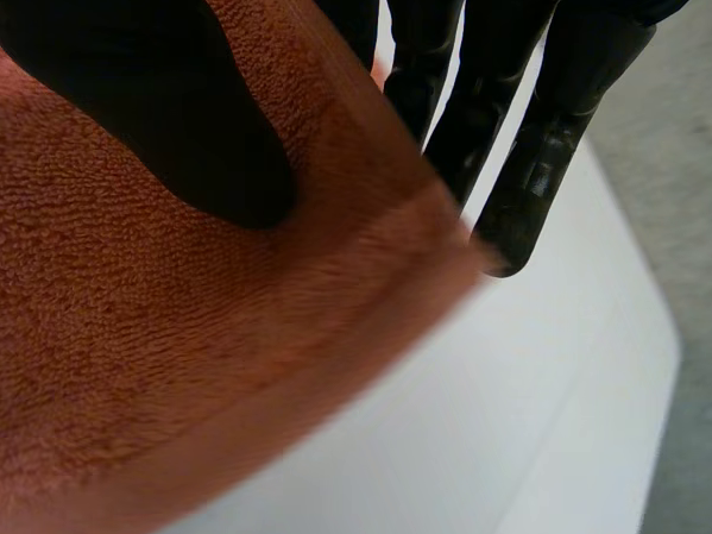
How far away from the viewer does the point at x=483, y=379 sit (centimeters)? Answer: 28.1 cm.
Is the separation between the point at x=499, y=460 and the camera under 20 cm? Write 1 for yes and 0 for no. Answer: 0
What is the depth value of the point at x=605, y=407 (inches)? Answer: 15.2 in.
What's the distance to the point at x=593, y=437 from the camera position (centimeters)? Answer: 35.8 cm.
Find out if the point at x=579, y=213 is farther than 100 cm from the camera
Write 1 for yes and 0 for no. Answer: 0
